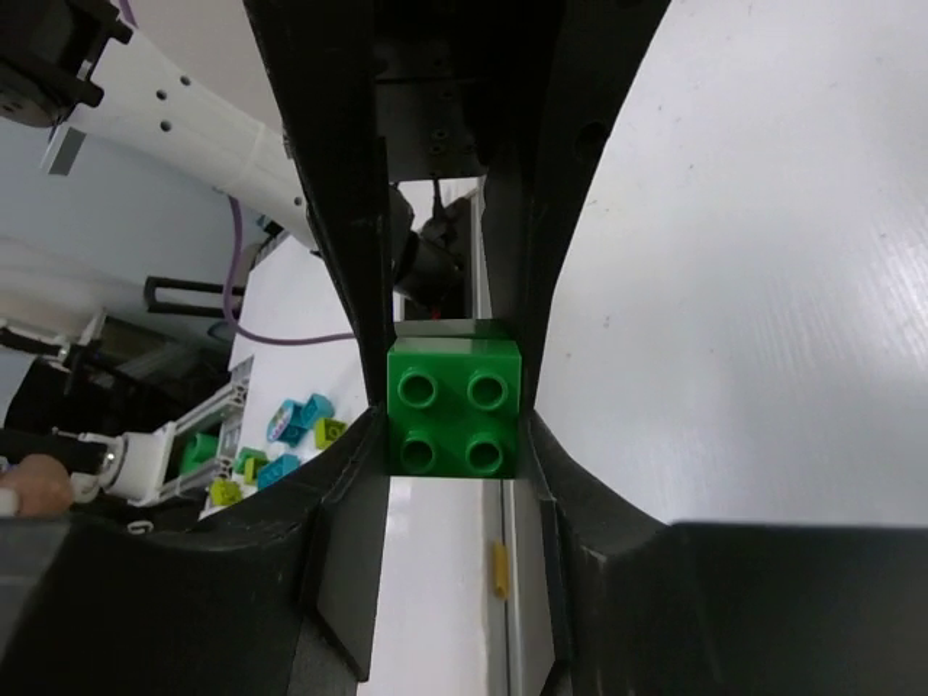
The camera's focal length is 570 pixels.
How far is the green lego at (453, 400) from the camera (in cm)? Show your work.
Physical size ≈ 3.4 cm
Edge pixels: (453, 338), (453, 476)
Size in pixels = 476 − 338 = 138 px
Depth = focal length × physical size ÷ size in pixels = 570 × 3.4 ÷ 138 = 14.0 cm
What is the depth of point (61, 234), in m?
2.156
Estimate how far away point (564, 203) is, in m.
0.135
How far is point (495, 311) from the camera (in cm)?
17.4
